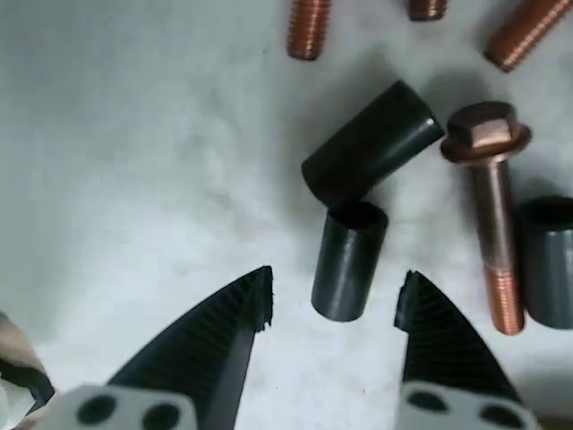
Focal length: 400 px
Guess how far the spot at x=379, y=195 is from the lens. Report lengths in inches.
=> roughly 4.5 in
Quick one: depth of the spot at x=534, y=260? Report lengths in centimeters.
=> roughly 10.2 cm
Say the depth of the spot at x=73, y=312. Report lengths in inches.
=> roughly 6.0 in
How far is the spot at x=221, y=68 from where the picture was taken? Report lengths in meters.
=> roughly 0.106 m
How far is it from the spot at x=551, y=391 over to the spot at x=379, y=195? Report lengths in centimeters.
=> roughly 9.4 cm
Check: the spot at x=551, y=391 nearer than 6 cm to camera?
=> no
